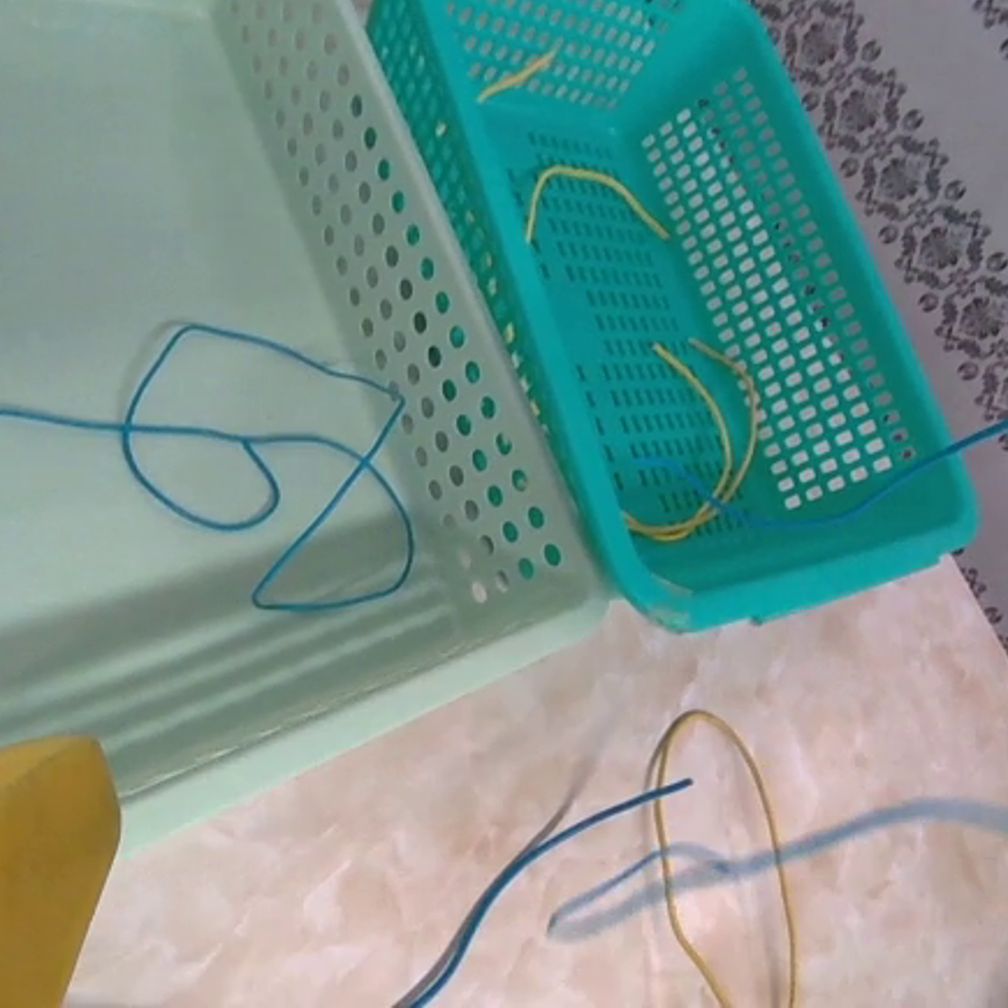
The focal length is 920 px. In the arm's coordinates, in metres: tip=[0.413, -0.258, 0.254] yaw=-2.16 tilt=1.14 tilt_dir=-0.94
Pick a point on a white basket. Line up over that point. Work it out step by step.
White basket: at (121, 126)
Going straight down, the gripper lands at: (52, 937)
Offset right in the image ≈ -0.059 m (as if seen from straight overhead; perspective puts the point's pixel right of the landing spot)
Offset up in the image ≈ 0.285 m
Image right, in the arm's axes = (cos(yaw), sin(yaw)) = (cos(-2.16), sin(-2.16)) = (-0.556, -0.831)
Image up, in the arm's axes = (-sin(yaw), cos(yaw)) = (0.831, -0.556)
Move = offset right · image right + offset up · image up = -0.059 · (-0.556, -0.831) + 0.285 · (0.831, -0.556) = (0.270, -0.109) m
New position = tip + move = (0.413, -0.258) + (0.270, -0.109) = (0.683, -0.367) m
Length of the move = √(0.270² + (-0.109)²) = 0.291 m
Lined up before the move (within 0.02 m)? 0.291 ≥ 0.02, so no
